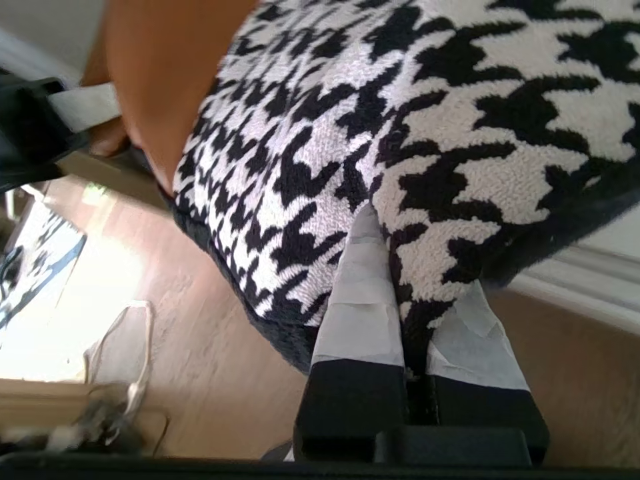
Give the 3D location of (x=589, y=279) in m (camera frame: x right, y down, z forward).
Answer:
(0.413, 0.060, 0.617)

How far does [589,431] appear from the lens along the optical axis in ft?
2.066

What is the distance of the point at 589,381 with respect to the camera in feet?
2.129

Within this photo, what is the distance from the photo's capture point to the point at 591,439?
62.4cm

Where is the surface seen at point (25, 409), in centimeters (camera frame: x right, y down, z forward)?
(-91.9, 52.9, 140.8)

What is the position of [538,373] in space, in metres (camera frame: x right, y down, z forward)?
(0.378, 0.231, 0.706)

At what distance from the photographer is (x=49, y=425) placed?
4.780 ft

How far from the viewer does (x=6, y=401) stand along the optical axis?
137.6 cm

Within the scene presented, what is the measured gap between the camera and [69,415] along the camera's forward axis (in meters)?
1.492

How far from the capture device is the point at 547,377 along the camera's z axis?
2.286ft

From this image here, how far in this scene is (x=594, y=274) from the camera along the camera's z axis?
2.011 feet

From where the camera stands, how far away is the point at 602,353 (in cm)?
65.3
